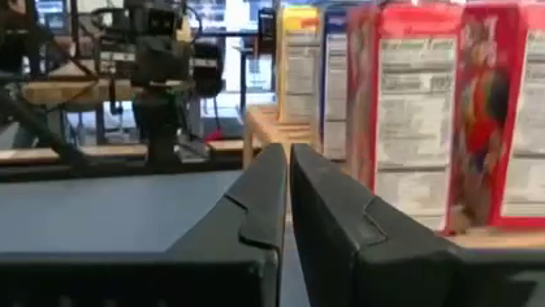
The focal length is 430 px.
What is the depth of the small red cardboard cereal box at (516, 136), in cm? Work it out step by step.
Real size ≈ 11.6 cm
Opposite edges: (508, 226), (530, 3)
Size in the image = sqrt((530 - 508)^2 + (226 - 3)^2) = 224 px
Distance from the camera = focal length * real size / size in the image = 430 * 11.6 / 224 = 22.3 cm
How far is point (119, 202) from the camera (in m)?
0.61
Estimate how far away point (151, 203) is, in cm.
60.5
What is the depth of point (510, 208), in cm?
22.3
